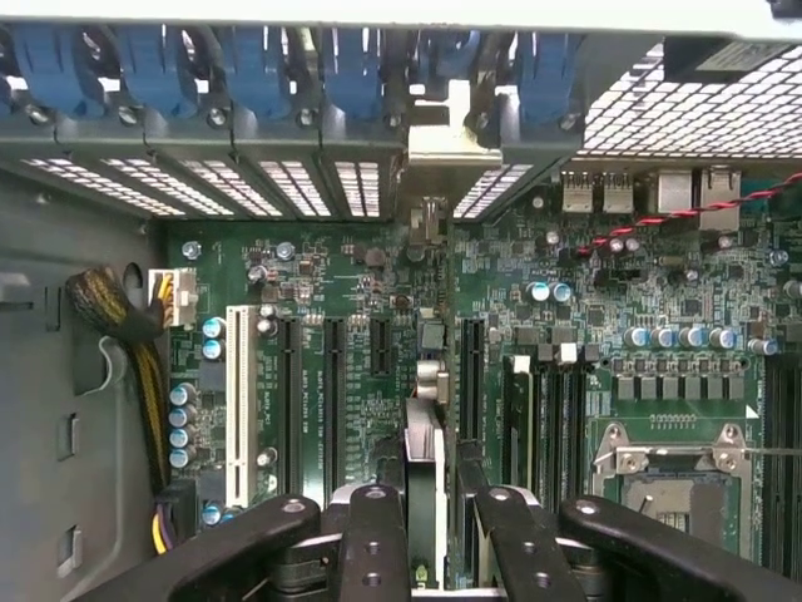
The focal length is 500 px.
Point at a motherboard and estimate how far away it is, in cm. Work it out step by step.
Position in the image: (603, 369)
Edge pixels: (171, 343), (775, 378)
Apparent span = √((775 − 171)² + (378 − 343)²) = 605 px
Real span ≈ 27.9 cm
Depth = focal length × real span ÷ apparent span = 500 × 27.9 ÷ 605 = 23.1 cm
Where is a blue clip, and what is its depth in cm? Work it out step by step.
Position in the image: (154, 62)
Edge pixels: (124, 77), (189, 64)
Apparent span = √((189 − 124)² + (77 − 64)²) = 66 px
Real span ≈ 1.3 cm
Depth = focal length × real span ÷ apparent span = 500 × 1.3 ÷ 66 = 9.8 cm
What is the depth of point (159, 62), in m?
0.098
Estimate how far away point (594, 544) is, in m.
0.094
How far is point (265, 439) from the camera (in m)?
0.220
